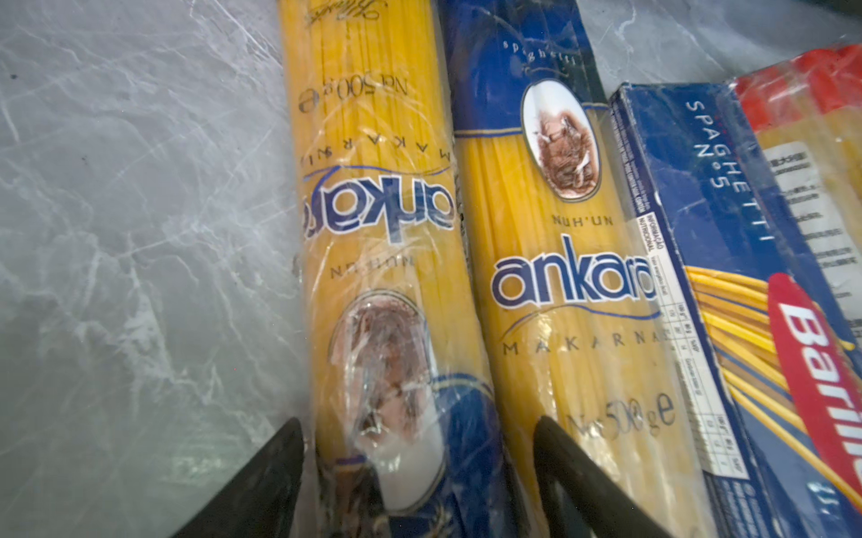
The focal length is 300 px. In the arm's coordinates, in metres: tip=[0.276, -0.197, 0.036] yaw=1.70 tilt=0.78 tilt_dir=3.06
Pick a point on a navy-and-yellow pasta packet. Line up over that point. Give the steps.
Navy-and-yellow pasta packet: pixel (732, 256)
Where the gripper would land: (417, 437)
Offset right in the image ~ 0.123 m
Offset up in the image ~ 0.058 m
Image right, in the arm's axes = (cos(yaw), sin(yaw)) = (cos(1.70), sin(1.70)) = (-0.129, 0.992)
Image up, in the arm's axes = (-sin(yaw), cos(yaw)) = (-0.992, -0.129)
Move = offset right * image right + offset up * image up = 0.123 * (-0.129, 0.992) + 0.058 * (-0.992, -0.129) = (-0.073, 0.115) m
New position = tip + move = (0.276, -0.197) + (-0.073, 0.115) = (0.203, -0.082) m
Length of the move = sqrt((-0.073)**2 + 0.115**2) = 0.136 m
Lined up before the move (within 0.02 m)? 0.136 >= 0.02, so no
